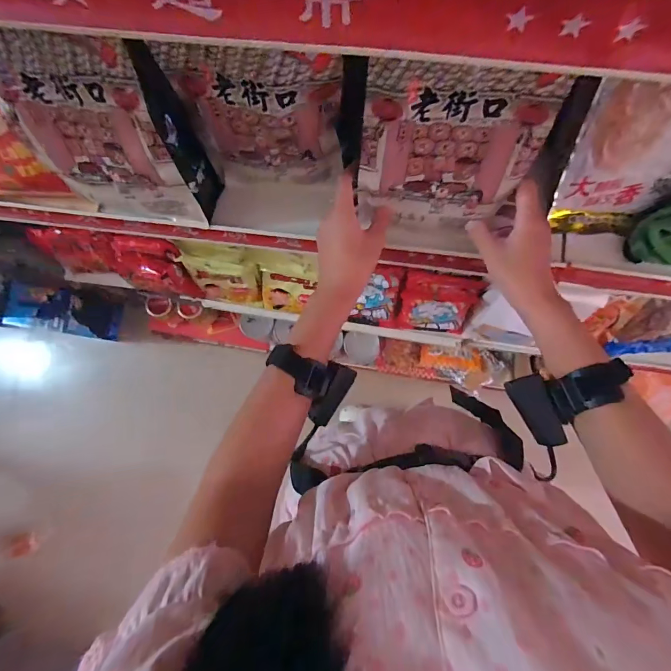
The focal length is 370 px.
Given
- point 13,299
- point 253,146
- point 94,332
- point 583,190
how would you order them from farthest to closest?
point 94,332, point 13,299, point 583,190, point 253,146

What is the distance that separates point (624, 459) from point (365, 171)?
1.160ft

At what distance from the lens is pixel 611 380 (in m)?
0.332

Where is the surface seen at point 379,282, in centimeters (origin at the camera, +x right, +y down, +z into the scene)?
(8.4, -10.1, 71.0)

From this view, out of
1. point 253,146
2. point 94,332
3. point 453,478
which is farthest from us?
point 94,332

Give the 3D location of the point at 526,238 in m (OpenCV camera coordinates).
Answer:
(0.201, -0.102, 0.393)

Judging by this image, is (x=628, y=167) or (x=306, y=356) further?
(x=628, y=167)

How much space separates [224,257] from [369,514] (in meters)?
0.568

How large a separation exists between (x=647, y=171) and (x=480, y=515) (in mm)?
448

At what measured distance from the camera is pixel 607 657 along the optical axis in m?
0.162

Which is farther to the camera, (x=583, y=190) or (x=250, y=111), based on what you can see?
(x=583, y=190)

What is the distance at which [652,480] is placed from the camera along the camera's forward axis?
29.8 centimetres

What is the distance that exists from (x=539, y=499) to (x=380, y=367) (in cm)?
92.1

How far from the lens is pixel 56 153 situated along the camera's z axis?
0.408 meters

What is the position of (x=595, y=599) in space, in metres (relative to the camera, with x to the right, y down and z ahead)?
(0.132, 0.134, 0.190)

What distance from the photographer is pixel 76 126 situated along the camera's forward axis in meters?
0.385

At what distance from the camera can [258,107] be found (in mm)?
358

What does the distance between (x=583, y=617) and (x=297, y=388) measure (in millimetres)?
255

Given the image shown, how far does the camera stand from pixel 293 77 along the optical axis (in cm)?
32.6

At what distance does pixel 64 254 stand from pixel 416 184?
784 mm

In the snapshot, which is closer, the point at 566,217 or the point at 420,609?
the point at 420,609

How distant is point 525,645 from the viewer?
6.40 inches

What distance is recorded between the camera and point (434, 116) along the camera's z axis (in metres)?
0.335
